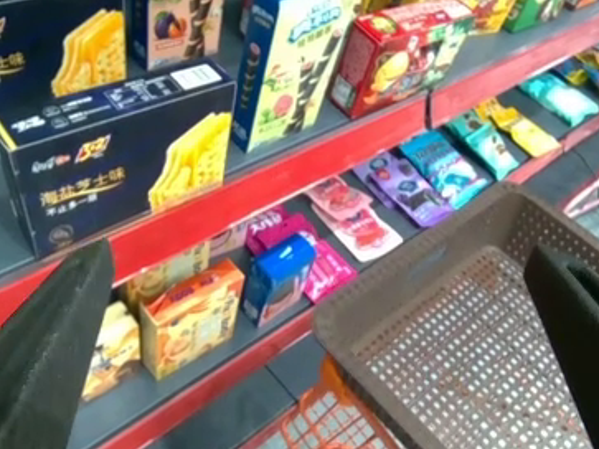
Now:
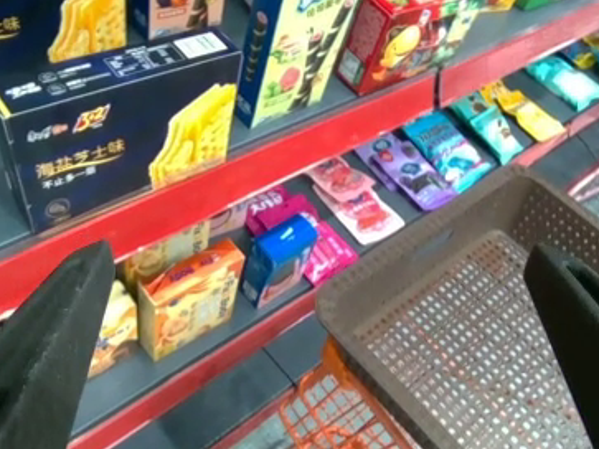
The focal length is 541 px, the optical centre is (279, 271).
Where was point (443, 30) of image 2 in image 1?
[431, 55]
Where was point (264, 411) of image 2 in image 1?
[268, 429]
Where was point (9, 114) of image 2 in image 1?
[14, 147]
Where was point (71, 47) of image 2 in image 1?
[74, 78]
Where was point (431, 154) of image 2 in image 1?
[428, 171]
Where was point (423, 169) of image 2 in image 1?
[420, 186]
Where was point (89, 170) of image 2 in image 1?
[91, 197]
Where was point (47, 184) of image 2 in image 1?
[50, 211]
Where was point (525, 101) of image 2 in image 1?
[519, 117]
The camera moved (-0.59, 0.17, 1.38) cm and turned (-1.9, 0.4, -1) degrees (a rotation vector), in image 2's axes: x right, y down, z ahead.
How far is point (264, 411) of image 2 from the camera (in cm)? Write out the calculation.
Same point in image 1: (268, 429)
Lens distortion: small
Without the rotation = (268, 429) rotated by (1.9, -0.4, 1) degrees = (262, 409)
Parallax in x = 262 − 264 = -2 px, too small to triangulate
Depth ≈ 125.1 cm
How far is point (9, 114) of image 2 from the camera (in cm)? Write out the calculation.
Same point in image 1: (14, 147)
Lens distortion: small
Without the rotation = (14, 147) rotated by (1.9, -0.4, 1) degrees = (9, 123)
Parallax in y = 123 − 114 = 9 px, too small to triangulate
Depth ≈ 30.4 cm
